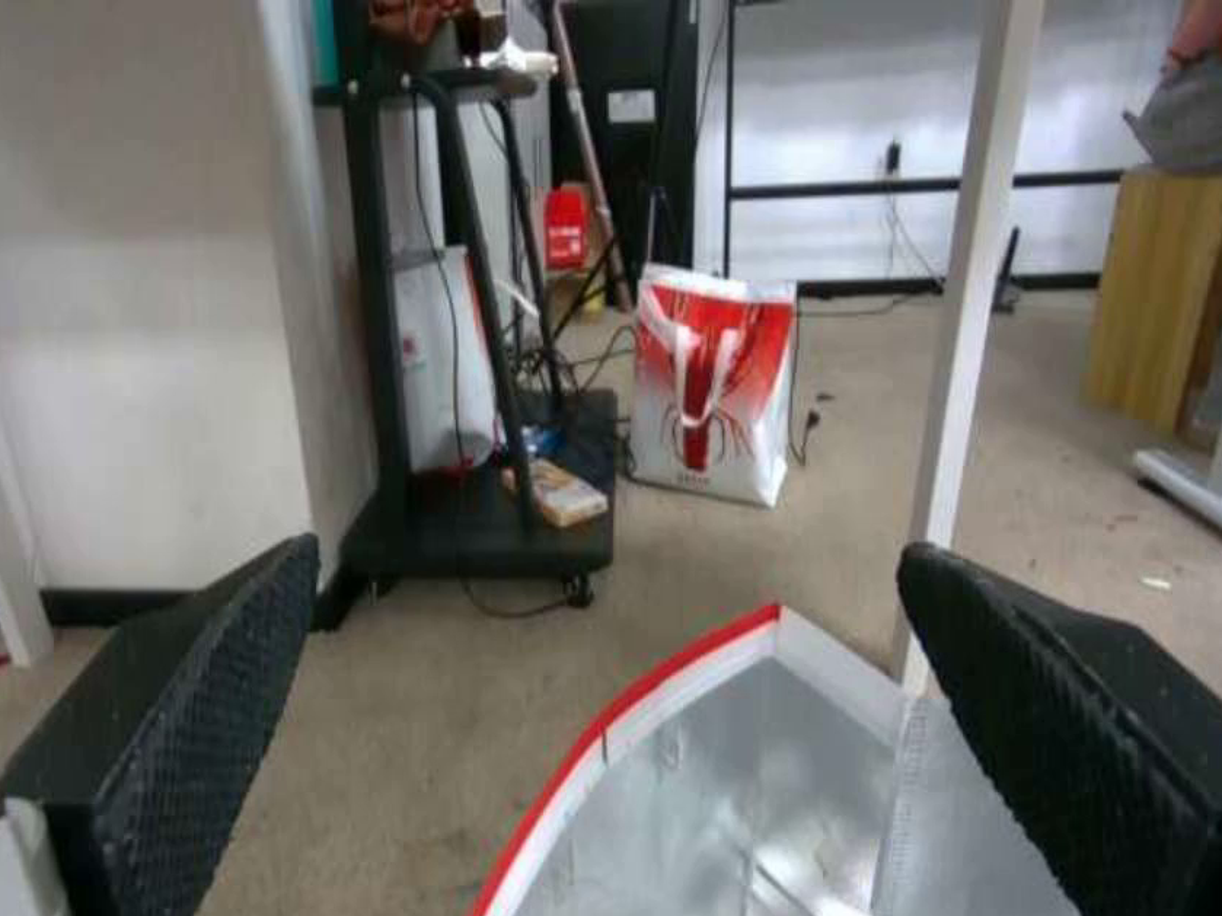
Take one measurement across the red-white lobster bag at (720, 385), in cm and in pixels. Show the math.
Physical size ~ 27.5 cm
Opposite edges: (635, 381), (789, 390)
Size in the image = sqrt((789 - 635)**2 + (390 - 381)**2) = 154 px
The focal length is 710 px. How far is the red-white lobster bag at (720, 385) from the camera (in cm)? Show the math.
Depth = focal length * physical size / size in the image = 710 * 27.5 / 154 = 126.8 cm
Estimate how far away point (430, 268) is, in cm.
107.5
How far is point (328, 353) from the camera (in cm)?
100.9
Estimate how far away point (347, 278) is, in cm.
106.0
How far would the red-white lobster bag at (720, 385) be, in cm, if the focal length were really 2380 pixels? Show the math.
Depth = focal length * physical size / size in the image = 2380 * 27.5 / 154 = 425.0 cm
